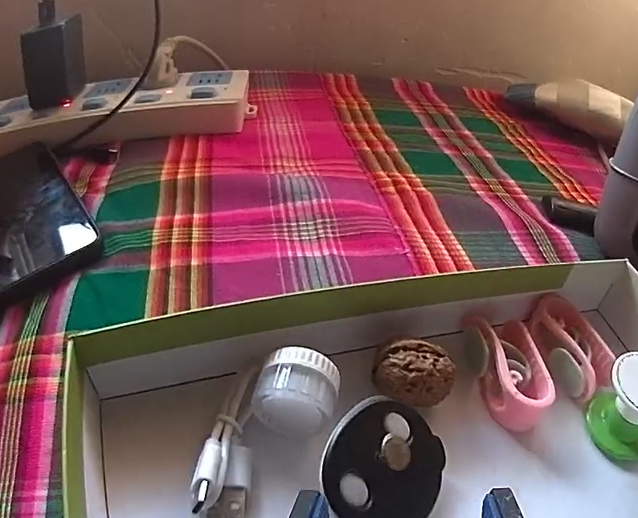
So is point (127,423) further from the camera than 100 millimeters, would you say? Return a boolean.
true
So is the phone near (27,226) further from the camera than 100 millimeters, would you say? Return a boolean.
true
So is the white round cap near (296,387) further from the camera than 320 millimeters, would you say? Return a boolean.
false
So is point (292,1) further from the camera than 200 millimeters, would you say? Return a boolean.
true
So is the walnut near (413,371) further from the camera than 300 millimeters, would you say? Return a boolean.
false
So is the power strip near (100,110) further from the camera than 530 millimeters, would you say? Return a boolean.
false
